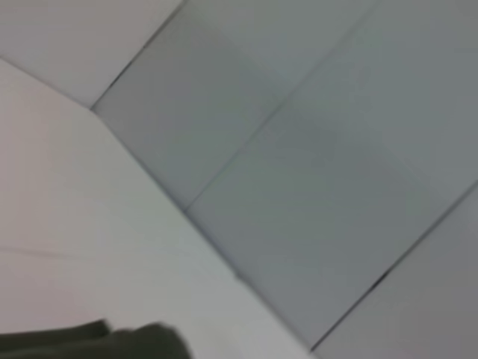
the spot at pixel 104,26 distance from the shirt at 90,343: 752 mm
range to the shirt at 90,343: 360 mm
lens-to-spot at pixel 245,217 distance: 843 mm
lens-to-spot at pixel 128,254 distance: 572 mm
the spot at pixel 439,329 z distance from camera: 677 mm
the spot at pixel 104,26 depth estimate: 945 mm
